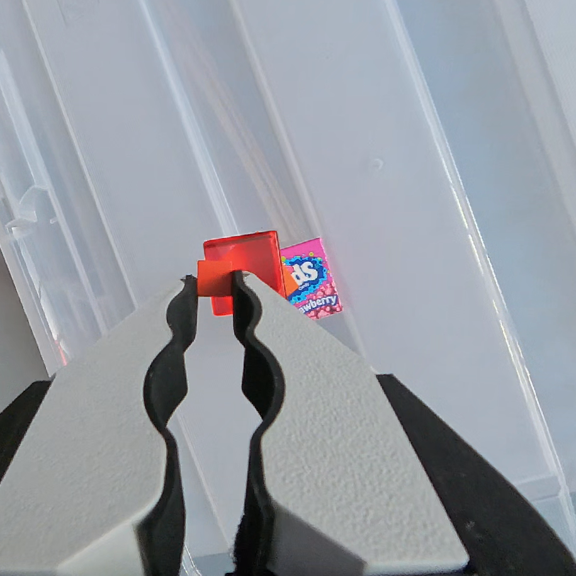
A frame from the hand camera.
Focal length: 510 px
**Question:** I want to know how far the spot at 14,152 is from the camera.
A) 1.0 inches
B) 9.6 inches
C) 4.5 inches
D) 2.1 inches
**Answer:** B) 9.6 inches

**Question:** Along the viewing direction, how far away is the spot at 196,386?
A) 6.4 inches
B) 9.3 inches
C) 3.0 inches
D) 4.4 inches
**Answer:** B) 9.3 inches

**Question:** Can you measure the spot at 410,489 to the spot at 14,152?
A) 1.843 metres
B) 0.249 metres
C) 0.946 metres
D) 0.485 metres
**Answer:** B) 0.249 metres

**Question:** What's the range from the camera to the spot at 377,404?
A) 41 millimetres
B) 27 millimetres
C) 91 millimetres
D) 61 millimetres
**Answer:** C) 91 millimetres

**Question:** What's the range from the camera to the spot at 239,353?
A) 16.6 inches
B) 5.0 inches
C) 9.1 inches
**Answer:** C) 9.1 inches

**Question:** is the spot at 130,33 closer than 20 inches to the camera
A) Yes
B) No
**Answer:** A) Yes

